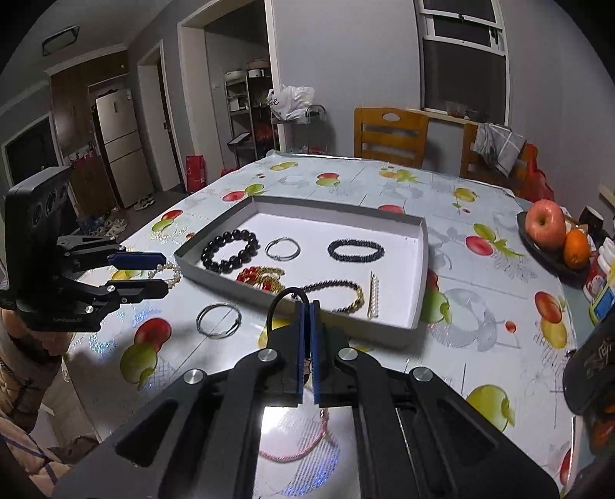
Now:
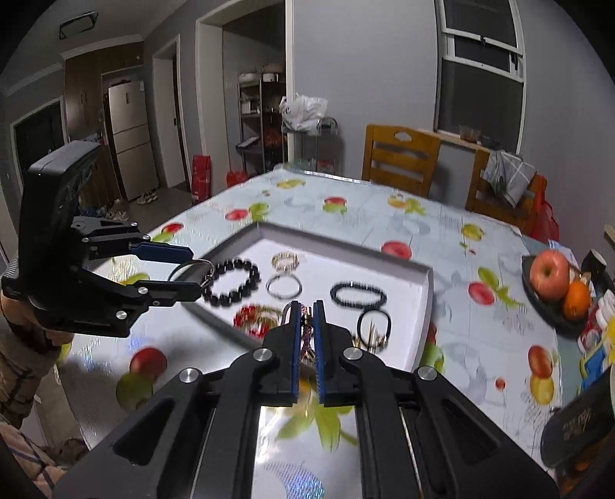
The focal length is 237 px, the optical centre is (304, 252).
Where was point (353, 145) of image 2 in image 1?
[342, 130]
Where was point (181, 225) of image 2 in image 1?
[180, 211]
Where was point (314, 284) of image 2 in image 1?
[312, 244]
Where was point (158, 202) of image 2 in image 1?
[155, 205]
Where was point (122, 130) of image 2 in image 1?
[113, 139]
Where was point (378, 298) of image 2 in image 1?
[375, 250]
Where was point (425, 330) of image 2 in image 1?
[425, 271]
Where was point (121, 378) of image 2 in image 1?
[126, 351]
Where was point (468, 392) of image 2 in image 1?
[478, 335]
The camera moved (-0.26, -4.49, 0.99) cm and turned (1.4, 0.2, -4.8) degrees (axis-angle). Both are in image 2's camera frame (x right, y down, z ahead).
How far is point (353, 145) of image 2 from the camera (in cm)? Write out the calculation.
Match in image 1: (342, 130)
Lens distortion: too large to triangulate
Estimated depth ≈ 133.3 cm
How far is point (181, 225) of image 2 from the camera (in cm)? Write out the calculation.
Match in image 1: (180, 211)
Lens distortion: too large to triangulate
Estimated depth ≈ 46.7 cm
